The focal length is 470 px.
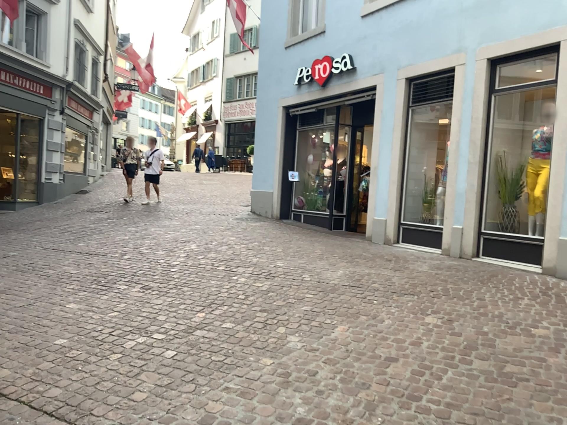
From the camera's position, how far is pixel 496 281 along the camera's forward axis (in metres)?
4.92

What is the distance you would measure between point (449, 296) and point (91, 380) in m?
3.14

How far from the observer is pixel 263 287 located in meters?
4.77

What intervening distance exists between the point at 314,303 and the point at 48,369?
2.19 metres

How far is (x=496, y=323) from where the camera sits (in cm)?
371

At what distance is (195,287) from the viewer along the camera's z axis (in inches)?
189

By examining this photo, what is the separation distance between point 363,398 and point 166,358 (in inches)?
53.5

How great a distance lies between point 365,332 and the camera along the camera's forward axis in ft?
11.8

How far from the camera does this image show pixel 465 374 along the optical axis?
2902mm

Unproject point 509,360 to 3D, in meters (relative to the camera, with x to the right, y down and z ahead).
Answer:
(1.50, 0.96, 3.07)

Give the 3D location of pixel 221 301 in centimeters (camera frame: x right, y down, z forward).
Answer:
(-53, 82, 438)

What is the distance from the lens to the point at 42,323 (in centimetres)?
391

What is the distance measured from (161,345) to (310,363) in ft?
3.64

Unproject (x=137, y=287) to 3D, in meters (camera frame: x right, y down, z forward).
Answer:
(-1.45, 0.77, 4.86)

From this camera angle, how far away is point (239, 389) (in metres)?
2.75

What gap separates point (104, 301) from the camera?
14.6ft
